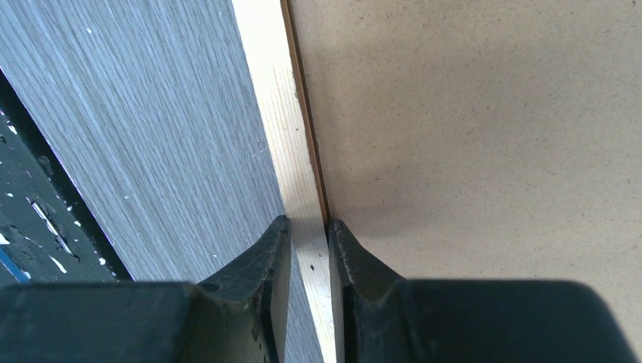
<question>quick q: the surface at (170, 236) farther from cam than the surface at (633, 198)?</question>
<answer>yep</answer>
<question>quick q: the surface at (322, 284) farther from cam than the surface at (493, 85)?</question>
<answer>yep</answer>
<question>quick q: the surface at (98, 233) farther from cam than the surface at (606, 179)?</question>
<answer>yep</answer>
